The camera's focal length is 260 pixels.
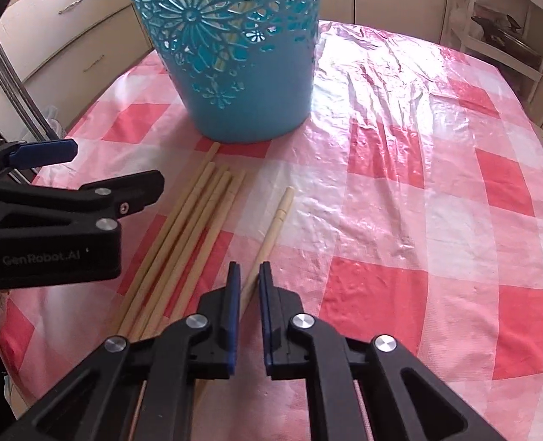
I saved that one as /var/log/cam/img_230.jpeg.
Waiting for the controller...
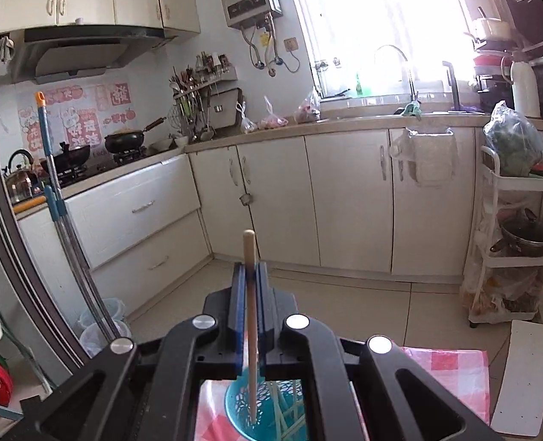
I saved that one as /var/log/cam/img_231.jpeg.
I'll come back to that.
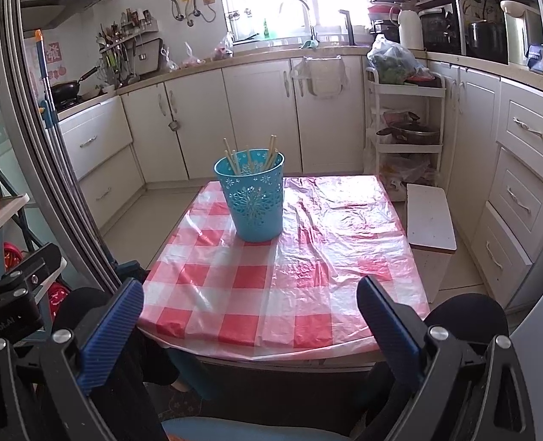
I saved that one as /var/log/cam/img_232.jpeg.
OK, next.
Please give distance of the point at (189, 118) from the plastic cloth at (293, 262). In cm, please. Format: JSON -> {"answer_cm": 126.7}
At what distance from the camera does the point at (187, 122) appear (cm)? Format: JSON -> {"answer_cm": 143.4}
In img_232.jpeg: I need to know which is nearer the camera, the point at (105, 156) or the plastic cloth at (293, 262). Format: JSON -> {"answer": "plastic cloth at (293, 262)"}
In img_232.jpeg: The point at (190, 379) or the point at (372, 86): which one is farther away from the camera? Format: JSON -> {"answer": "point at (372, 86)"}
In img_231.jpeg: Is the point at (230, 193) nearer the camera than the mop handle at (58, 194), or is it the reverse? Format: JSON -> {"answer": "mop handle at (58, 194)"}
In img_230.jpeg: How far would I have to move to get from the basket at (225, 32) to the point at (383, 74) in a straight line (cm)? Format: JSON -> {"answer_cm": 18.2}
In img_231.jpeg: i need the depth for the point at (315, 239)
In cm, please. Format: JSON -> {"answer_cm": 129.9}
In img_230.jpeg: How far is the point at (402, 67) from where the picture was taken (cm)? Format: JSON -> {"answer_cm": 22.1}
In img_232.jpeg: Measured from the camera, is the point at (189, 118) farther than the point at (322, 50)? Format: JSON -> {"answer": true}
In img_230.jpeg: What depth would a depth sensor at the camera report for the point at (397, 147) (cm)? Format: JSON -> {"answer_cm": 16.8}
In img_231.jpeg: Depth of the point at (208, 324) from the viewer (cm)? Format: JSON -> {"answer_cm": 7.9}
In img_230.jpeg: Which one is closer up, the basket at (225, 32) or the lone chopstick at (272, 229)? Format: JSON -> {"answer": "basket"}
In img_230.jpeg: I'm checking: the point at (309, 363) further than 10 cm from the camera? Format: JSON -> {"answer": false}
